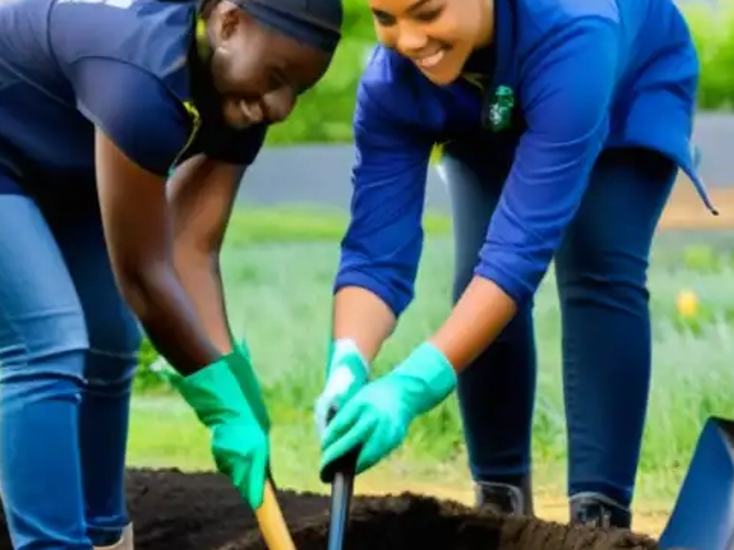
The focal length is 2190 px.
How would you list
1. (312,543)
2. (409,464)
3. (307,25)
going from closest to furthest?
(307,25), (312,543), (409,464)

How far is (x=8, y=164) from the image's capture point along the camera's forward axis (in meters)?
3.53

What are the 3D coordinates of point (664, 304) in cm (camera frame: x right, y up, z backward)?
(112, -11, -823)

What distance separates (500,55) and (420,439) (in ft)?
10.6

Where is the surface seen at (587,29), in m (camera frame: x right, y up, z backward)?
(0.36, 0.40, -3.58)

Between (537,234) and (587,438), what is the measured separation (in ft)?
1.99

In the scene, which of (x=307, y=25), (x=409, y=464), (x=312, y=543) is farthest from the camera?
(x=409, y=464)

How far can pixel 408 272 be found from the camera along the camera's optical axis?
3.86 meters

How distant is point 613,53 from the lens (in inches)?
142

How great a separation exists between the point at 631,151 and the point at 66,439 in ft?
3.82

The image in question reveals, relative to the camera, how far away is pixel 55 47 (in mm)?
3383

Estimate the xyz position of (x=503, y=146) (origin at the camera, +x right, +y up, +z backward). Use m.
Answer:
(0.25, 0.23, -3.96)

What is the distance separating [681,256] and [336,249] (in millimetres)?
1453

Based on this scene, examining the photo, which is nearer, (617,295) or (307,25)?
(307,25)

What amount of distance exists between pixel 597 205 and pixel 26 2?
1097 mm

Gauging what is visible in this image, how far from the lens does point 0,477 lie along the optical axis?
141 inches

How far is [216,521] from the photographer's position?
4.98 meters

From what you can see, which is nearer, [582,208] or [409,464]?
[582,208]

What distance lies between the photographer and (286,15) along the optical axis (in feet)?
10.3

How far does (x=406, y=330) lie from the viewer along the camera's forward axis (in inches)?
300

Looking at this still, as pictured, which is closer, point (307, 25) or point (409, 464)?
point (307, 25)

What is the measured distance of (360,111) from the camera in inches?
149

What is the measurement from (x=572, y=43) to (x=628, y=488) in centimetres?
93
